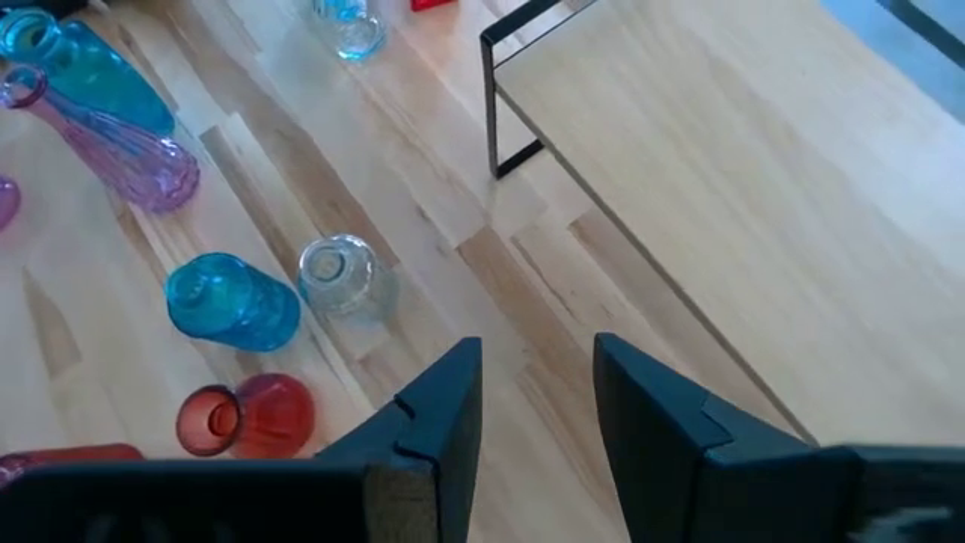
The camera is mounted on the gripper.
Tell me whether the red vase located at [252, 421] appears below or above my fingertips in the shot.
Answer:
below
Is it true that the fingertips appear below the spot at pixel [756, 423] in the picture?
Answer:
no
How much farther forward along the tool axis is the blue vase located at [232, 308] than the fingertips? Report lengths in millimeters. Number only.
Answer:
213
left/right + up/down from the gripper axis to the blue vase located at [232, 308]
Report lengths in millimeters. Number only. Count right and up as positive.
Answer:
[-193, -88]
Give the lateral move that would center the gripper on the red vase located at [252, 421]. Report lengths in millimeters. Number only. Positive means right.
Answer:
-173
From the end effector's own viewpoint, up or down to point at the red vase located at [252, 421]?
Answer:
down
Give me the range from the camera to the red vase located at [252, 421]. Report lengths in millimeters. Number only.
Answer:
328
